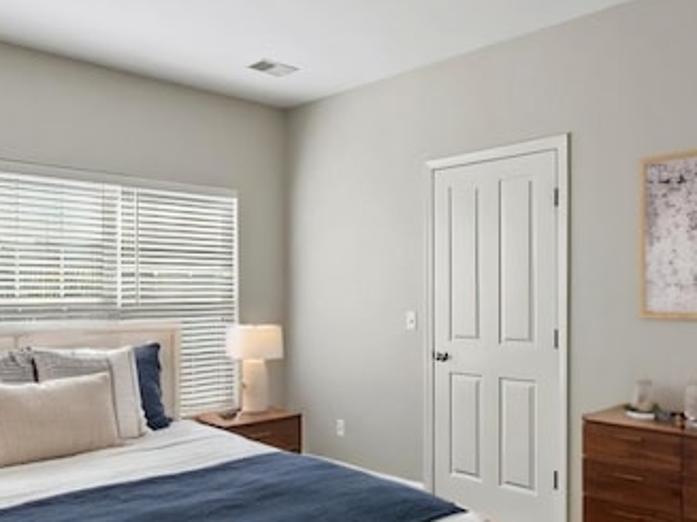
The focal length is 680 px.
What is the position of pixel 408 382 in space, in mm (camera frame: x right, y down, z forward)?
(371, 778, 4316)

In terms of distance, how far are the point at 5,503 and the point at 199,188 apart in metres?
2.73

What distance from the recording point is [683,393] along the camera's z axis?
10.5 feet

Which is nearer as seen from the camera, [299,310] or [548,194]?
[548,194]

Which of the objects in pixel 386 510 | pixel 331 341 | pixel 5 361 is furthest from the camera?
pixel 331 341

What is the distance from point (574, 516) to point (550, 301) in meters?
1.12

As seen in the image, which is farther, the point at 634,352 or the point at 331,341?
the point at 331,341

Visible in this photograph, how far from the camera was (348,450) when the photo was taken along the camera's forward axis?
4629 mm

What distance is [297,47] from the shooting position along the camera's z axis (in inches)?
152

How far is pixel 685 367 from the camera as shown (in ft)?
10.5

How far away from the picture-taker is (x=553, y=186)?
12.1ft

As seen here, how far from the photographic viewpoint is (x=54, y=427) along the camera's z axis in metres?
2.71

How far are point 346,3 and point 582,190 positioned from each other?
1.52m

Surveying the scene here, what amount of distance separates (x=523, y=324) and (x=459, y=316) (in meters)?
0.42

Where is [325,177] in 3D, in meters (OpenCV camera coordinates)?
(-0.18, -0.58, 4.83)

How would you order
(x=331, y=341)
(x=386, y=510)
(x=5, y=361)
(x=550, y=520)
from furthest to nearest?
(x=331, y=341)
(x=550, y=520)
(x=5, y=361)
(x=386, y=510)

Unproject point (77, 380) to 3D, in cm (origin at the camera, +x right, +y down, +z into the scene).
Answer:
(-121, 53, 291)

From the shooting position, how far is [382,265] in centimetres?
448

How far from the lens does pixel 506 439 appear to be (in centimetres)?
385

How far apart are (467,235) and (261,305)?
166 centimetres

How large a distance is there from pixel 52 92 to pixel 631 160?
3.14 meters

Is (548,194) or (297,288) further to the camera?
(297,288)

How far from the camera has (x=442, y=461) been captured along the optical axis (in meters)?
4.15
